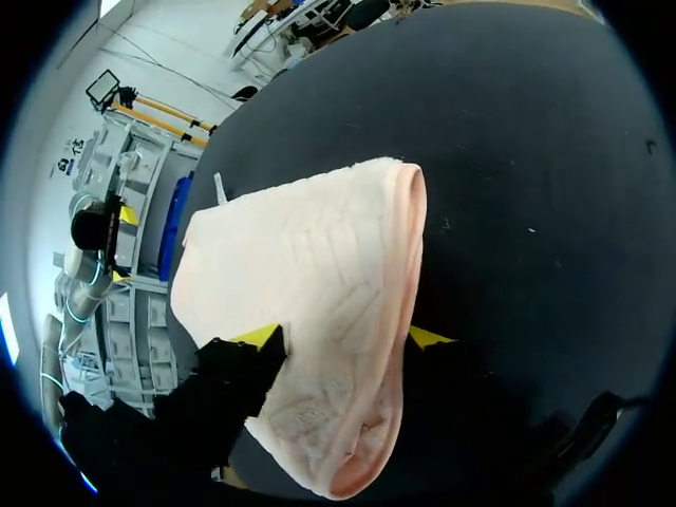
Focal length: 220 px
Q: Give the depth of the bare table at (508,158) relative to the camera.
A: 8.3 cm.
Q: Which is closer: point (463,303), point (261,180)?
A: Point (463,303).
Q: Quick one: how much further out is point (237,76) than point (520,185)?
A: 156.2 cm.
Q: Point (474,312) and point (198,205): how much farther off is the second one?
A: 34.0 cm.
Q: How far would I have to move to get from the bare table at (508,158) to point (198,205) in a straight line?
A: 54.2 cm.
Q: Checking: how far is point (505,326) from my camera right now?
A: 7.3 cm.
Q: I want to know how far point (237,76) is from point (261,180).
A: 250.7 cm.
